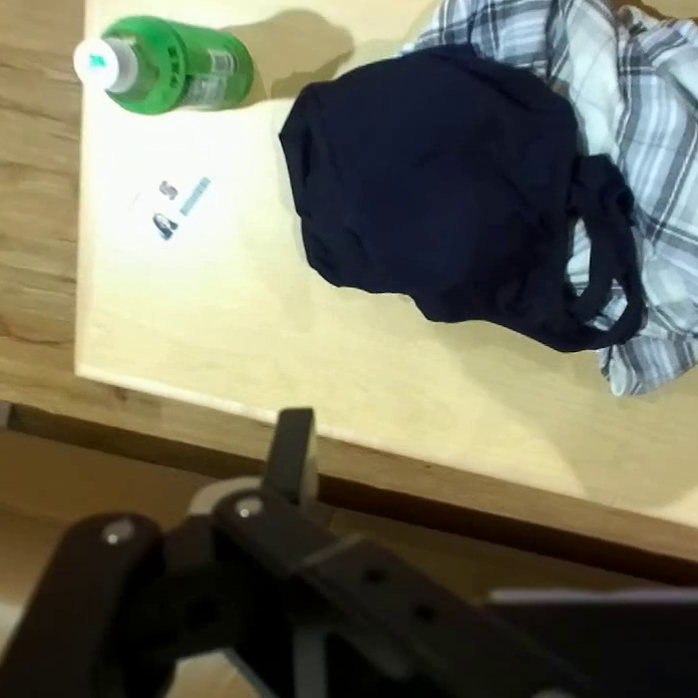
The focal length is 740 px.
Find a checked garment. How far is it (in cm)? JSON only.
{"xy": [683, 192], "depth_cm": 52.9}
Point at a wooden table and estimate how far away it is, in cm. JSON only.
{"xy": [187, 322], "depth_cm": 74.9}
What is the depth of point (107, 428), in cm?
134.5
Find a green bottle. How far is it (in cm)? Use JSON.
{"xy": [181, 66], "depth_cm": 51.3}
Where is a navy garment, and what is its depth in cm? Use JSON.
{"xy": [436, 192], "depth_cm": 59.9}
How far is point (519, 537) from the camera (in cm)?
116.9
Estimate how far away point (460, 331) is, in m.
0.69
